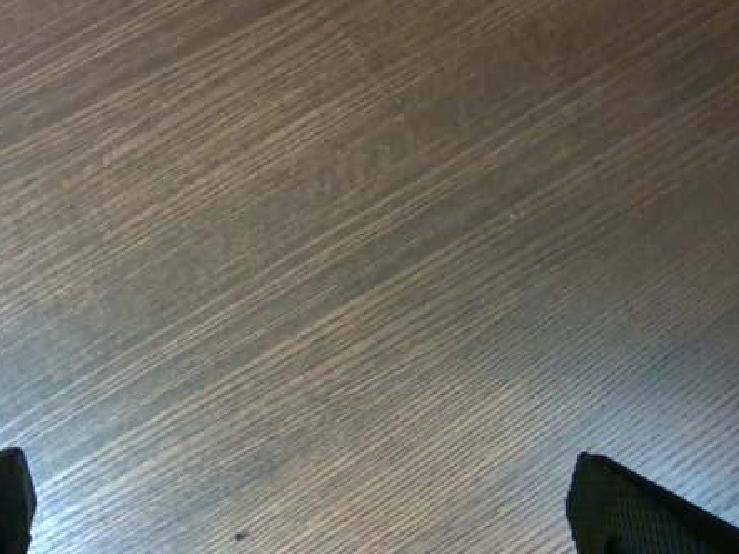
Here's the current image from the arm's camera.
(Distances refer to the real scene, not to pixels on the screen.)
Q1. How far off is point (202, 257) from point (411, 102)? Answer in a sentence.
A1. From point (411, 102) to point (202, 257) it is 10.7 centimeters.

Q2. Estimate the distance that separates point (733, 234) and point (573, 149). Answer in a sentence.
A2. Point (733, 234) and point (573, 149) sit about 7.5 centimeters from each other.

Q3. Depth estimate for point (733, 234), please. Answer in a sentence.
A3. The estimated depth of point (733, 234) from the camera is 24.2 centimeters.

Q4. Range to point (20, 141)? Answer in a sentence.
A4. Looking through the camera, point (20, 141) is about 20.4 centimeters away.

